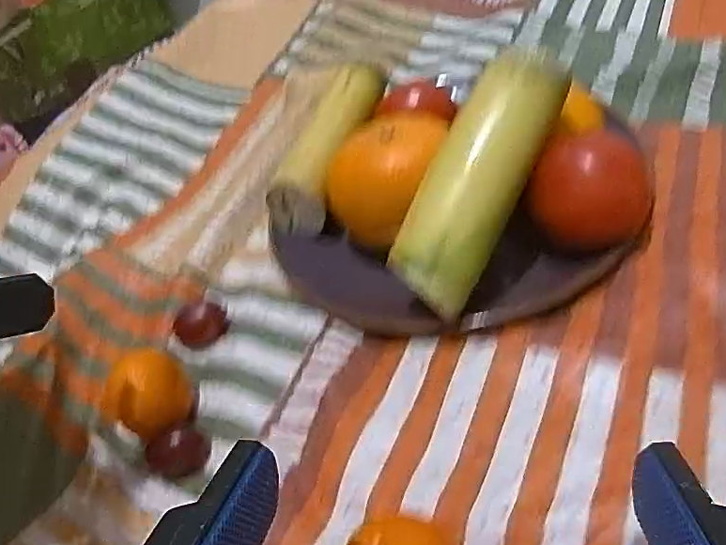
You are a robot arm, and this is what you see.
To wedge a folded napkin into the gap between the tomato at (413, 98) and the large red fruit at (591, 182), which side of the large red fruit at (591, 182) should it go against, from the camera's view: right or left?
left

Tap the tomato at (413, 98) on its side farthest from the large red fruit at (591, 182). Does it scoot left or right as the camera sees it?
right

